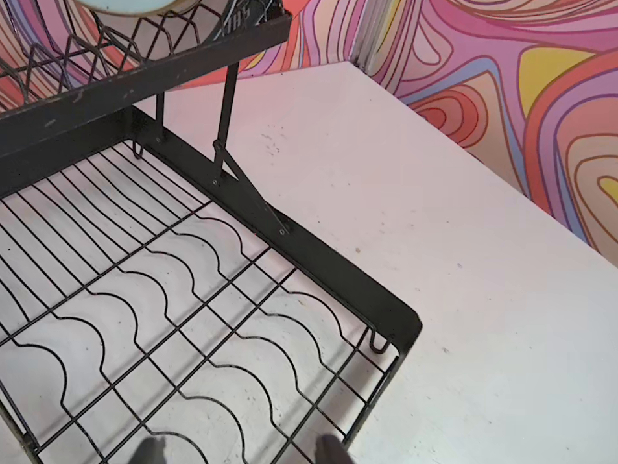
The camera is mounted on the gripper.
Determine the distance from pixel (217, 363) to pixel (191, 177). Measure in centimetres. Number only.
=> 21.2
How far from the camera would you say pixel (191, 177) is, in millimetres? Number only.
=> 494
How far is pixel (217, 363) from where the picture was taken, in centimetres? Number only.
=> 37.6
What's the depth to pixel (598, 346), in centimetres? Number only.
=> 53.4
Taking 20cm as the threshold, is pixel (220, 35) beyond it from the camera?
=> Yes
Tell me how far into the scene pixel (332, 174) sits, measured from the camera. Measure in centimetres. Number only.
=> 62.3
